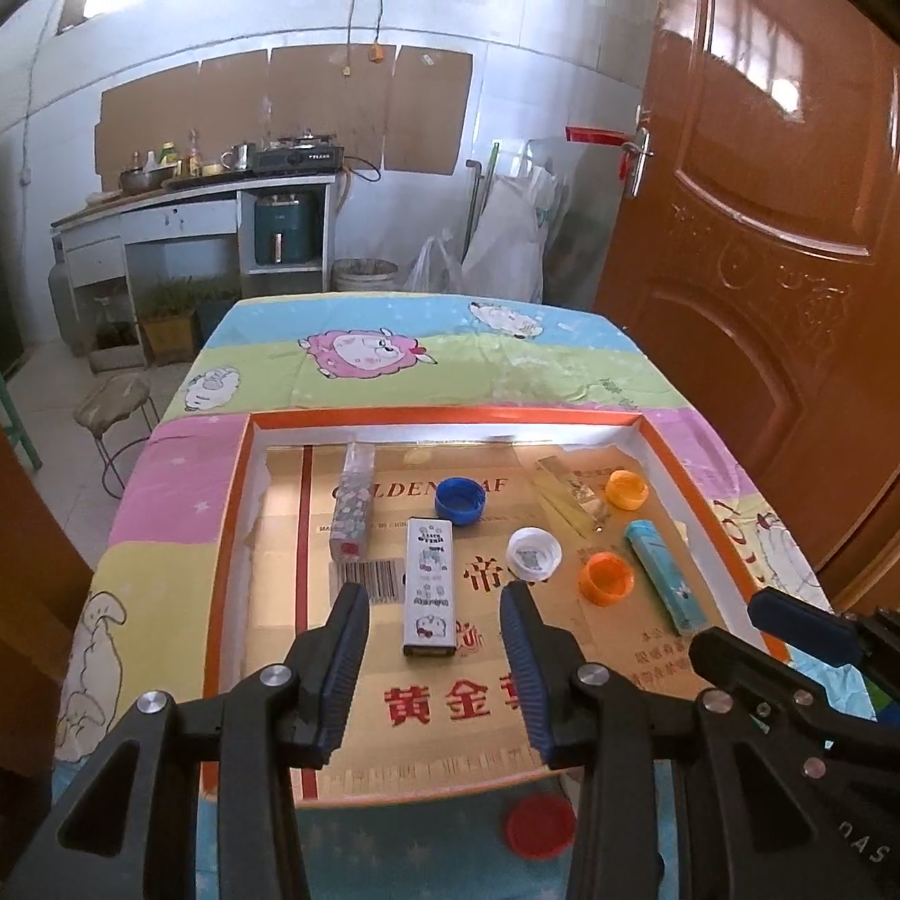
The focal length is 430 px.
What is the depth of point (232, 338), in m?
0.408
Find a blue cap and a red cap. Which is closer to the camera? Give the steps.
Blue cap: at (459, 498), depth ≈ 25.9 cm
Red cap: at (539, 826), depth ≈ 13.2 cm
Depths: 13.2 < 25.9
Closer to the camera: red cap
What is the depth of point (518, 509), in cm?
26.8
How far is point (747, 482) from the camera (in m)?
0.336
